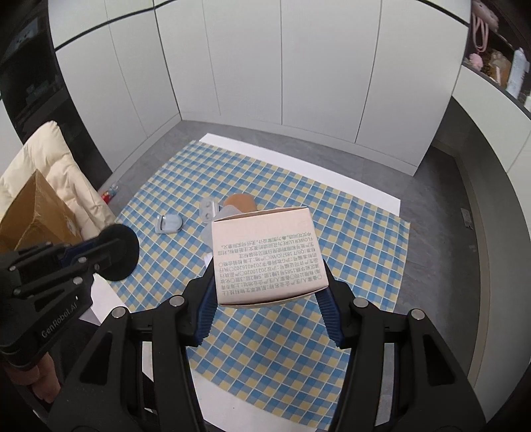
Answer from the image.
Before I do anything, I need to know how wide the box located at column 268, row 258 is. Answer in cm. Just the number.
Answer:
5
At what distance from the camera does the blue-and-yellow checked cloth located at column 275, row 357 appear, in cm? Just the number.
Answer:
24
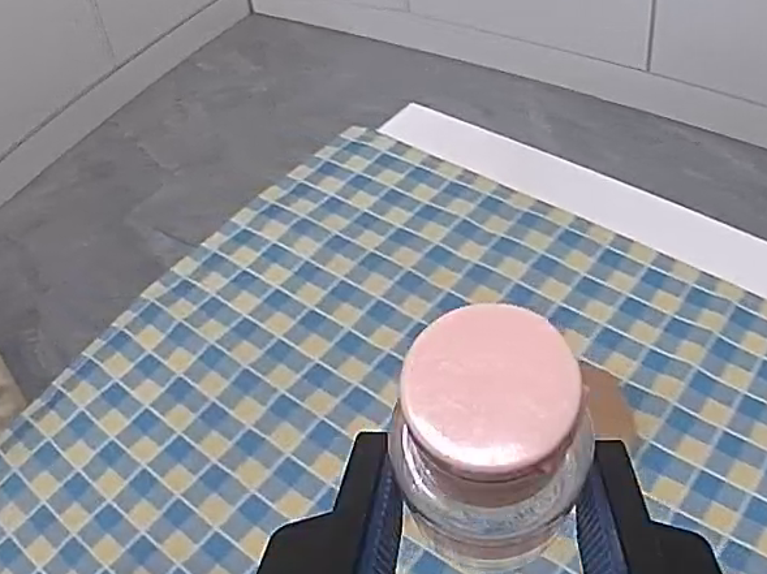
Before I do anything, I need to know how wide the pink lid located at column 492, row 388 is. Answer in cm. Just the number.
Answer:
2
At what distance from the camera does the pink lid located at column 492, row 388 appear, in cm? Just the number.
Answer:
9
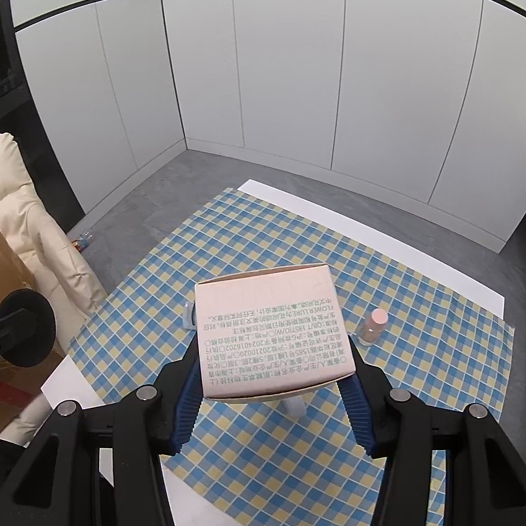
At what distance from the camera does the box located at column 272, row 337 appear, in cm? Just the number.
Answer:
9
